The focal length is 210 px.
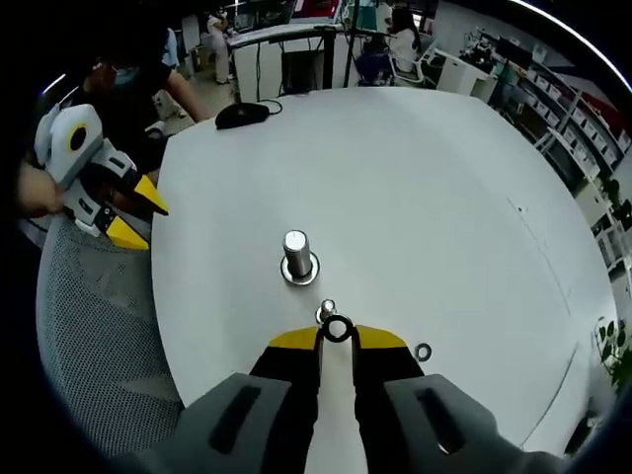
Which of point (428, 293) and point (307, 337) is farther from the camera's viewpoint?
point (428, 293)

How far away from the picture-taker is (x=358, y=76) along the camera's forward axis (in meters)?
1.669

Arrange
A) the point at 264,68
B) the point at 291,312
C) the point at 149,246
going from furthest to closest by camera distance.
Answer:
the point at 264,68
the point at 149,246
the point at 291,312

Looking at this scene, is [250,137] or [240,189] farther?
[250,137]

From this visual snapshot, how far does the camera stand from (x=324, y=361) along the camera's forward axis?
163mm

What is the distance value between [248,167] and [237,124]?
0.139m

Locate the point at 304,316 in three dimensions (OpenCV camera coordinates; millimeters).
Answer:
(-22, 76, 184)

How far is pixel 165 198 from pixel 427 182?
0.406 m

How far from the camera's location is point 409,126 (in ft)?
1.195

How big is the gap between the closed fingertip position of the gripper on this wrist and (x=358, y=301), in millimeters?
69

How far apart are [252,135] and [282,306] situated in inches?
11.59

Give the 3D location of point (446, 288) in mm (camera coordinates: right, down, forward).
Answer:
(133, 60, 201)

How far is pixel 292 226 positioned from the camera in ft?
0.760

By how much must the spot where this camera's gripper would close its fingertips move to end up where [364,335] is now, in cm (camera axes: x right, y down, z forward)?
(0.7, -0.4, -3.1)

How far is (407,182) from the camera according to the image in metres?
0.278

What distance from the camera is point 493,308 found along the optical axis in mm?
187

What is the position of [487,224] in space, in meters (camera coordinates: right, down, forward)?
(0.244, -0.016, 0.251)

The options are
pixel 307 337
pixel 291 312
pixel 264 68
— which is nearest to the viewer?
pixel 307 337

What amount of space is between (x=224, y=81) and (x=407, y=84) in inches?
103.61

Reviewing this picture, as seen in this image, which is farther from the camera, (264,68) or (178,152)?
(264,68)

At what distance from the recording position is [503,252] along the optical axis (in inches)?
8.99

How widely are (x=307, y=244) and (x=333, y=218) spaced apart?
9.6cm

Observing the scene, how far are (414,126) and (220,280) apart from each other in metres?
0.438

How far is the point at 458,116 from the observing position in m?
0.446

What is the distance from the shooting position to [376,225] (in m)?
0.238

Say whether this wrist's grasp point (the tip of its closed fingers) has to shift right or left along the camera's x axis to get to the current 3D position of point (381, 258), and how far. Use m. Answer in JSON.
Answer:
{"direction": "right", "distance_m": 0.046}

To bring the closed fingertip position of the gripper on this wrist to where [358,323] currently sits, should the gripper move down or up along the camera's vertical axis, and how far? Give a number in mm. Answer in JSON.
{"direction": "down", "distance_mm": 28}
